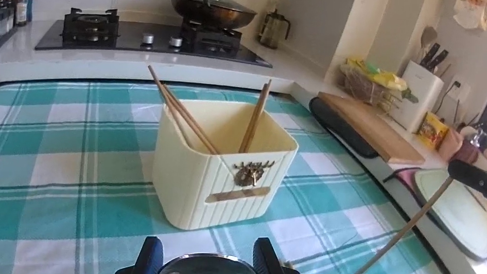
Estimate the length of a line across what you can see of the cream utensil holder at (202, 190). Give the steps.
Actual size ≈ 17.7 cm
Opposite edges: (223, 223), (227, 102)
Size in pixels = √((227 - 223)² + (223 - 102)²) = 121 px
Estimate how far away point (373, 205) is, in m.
0.519
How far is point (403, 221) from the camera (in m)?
0.499
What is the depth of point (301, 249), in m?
0.387
